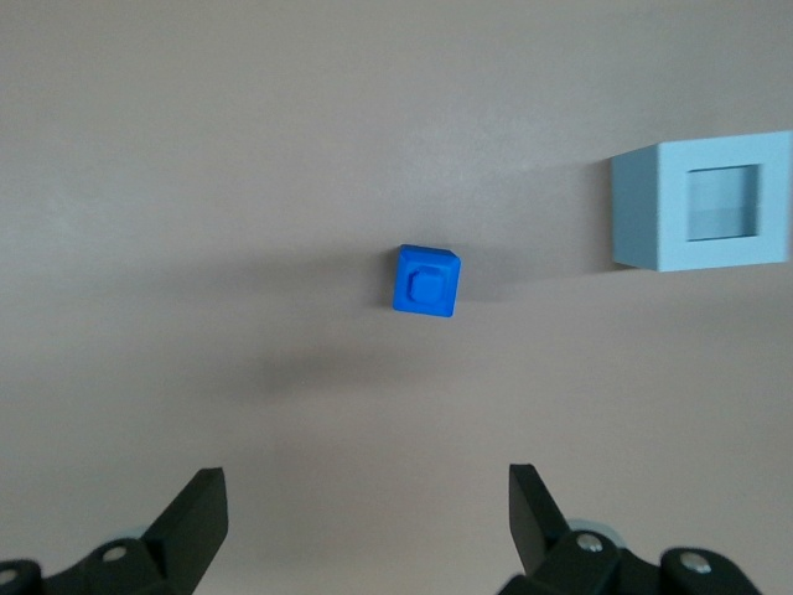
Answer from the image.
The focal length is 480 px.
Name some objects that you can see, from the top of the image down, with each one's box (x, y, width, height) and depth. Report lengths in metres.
1. blue block: [611, 131, 181, 140]; 0.343 m
2. blue block: [393, 244, 68, 73]; 0.345 m

